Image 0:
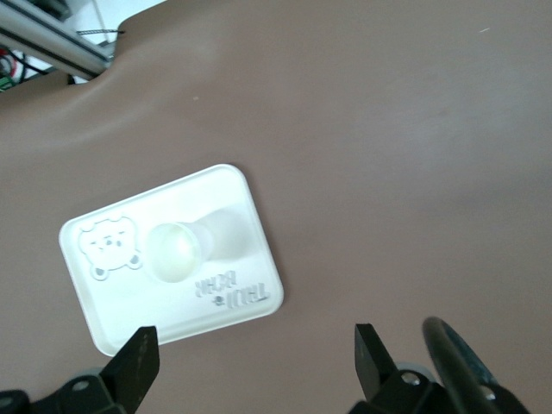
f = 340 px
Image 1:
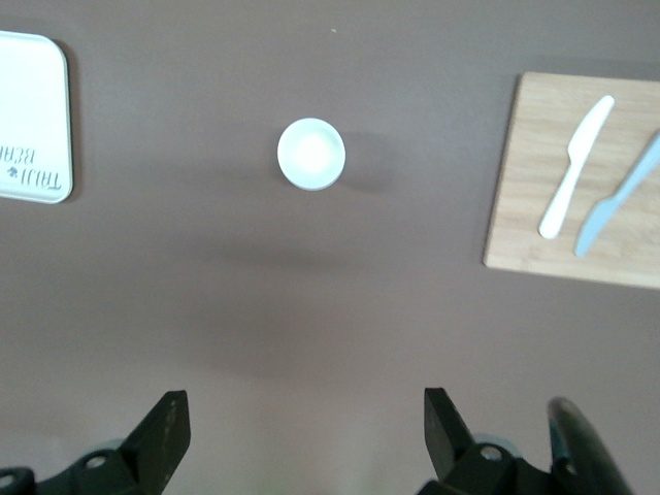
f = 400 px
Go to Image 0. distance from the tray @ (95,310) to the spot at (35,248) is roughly 14 centimeters
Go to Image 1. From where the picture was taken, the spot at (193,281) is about 58 centimeters away.
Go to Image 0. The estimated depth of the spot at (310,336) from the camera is 47 centimeters.
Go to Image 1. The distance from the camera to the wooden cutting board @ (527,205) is 50 centimeters.
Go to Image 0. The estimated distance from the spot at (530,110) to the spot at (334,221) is 28 centimeters.
